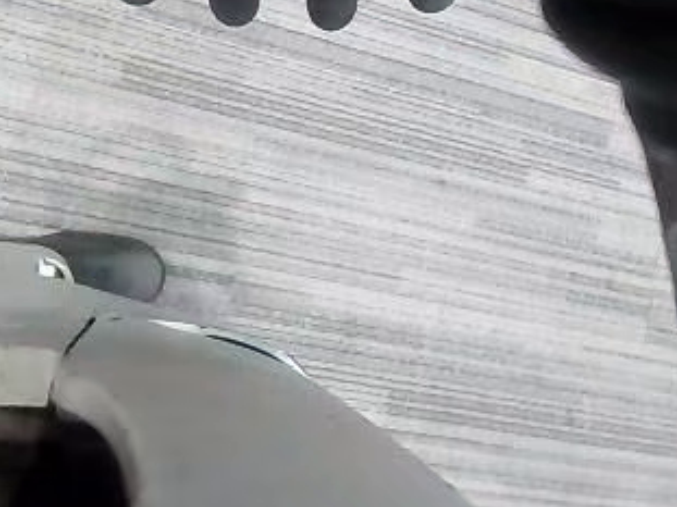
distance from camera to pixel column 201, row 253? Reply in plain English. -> The estimated depth of pixel column 201, row 253 from the camera is 60.2 centimetres.
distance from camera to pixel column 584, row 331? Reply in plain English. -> The estimated depth of pixel column 584, row 331 from the camera is 73.3 centimetres.
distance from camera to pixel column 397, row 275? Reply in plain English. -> The estimated depth of pixel column 397, row 275 from the camera is 66.3 centimetres.
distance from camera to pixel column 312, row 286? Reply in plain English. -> The estimated depth of pixel column 312, row 286 from the camera is 63.7 centimetres.
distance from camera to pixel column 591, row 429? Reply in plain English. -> The estimated depth of pixel column 591, row 429 from the camera is 73.9 centimetres.
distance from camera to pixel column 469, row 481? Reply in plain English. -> The estimated depth of pixel column 469, row 481 from the camera is 68.9 centimetres.
